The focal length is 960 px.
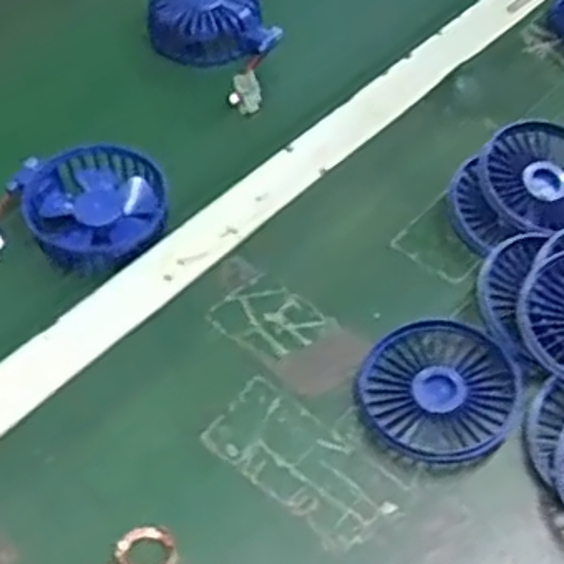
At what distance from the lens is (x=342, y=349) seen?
55.7 cm

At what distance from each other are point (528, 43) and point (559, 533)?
385 mm

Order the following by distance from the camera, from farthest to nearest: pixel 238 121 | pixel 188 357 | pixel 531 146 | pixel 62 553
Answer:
pixel 238 121 → pixel 531 146 → pixel 188 357 → pixel 62 553

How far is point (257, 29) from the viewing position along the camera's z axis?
72.7 cm

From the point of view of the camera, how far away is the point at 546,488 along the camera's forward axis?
0.50 m

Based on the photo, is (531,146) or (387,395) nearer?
(387,395)

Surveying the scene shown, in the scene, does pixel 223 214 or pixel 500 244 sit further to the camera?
pixel 223 214

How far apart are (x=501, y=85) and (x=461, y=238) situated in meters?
0.16

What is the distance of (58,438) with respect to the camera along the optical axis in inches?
20.62

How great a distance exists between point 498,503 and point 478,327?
10.1 centimetres

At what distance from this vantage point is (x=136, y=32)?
2.486ft

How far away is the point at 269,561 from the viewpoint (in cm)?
48.0

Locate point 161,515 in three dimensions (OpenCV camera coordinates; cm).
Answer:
(-6.1, 11.9, 49.8)

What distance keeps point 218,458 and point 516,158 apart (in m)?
0.27

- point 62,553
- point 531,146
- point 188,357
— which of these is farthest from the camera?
point 531,146

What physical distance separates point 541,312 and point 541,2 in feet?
1.10

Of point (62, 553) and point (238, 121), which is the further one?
point (238, 121)

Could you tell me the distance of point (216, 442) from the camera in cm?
52.1

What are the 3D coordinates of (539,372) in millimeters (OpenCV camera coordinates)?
(145, 51, 531)

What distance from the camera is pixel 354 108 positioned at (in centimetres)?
67.3

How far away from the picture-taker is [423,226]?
0.61 m

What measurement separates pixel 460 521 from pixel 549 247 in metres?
0.18

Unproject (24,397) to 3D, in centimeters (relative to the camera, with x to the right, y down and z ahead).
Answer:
(-13.9, 6.2, 53.3)
